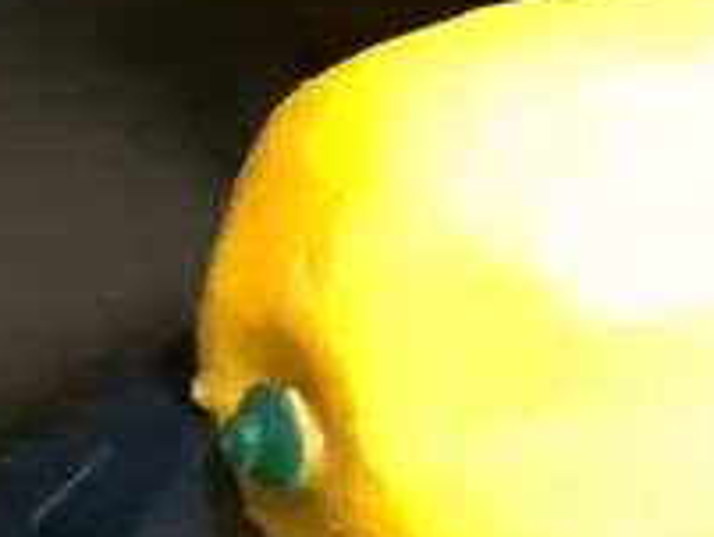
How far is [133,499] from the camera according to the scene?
67mm

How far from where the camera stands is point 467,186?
7.2 cm

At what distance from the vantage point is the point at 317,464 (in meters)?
0.077

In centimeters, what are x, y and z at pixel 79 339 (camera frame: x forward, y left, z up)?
(12.2, 2.7, -0.7)

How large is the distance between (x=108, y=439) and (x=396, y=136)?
0.084ft

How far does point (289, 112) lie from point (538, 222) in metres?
0.020

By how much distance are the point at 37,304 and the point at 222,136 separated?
2.5 centimetres

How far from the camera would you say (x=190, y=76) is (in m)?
0.099

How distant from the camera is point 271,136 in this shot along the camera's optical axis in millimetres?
81

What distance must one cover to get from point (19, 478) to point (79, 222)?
0.042 meters

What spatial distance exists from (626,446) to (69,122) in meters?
0.054

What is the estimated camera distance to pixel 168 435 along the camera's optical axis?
75mm

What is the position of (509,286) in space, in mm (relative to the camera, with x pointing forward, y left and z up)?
(72, -10, -1)

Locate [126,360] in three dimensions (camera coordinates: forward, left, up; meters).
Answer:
(0.129, 0.024, -0.009)

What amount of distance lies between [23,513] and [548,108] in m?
0.039

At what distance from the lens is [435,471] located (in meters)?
0.074

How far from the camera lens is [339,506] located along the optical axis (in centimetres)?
7.7

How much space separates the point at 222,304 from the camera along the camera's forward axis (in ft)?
0.264
